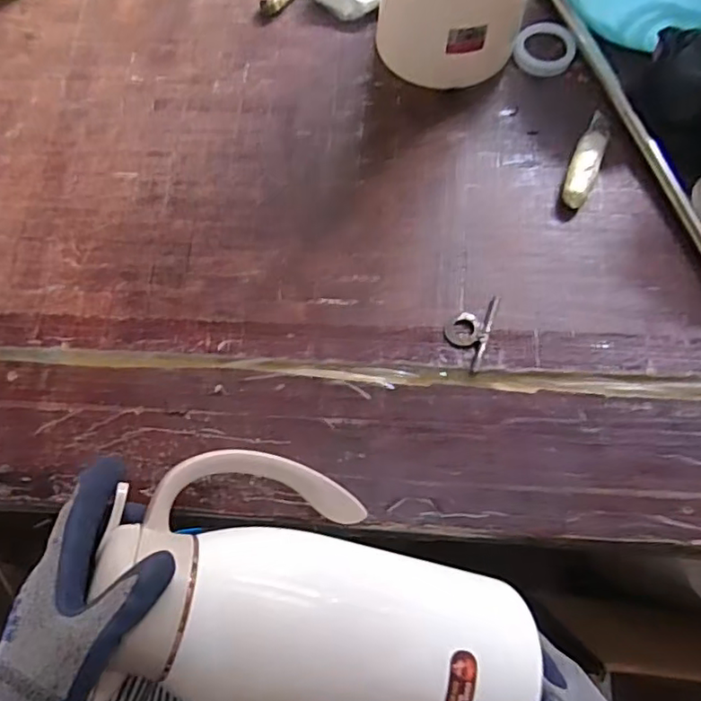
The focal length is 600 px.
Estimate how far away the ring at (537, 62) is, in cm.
59.4
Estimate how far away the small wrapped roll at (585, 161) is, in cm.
55.2
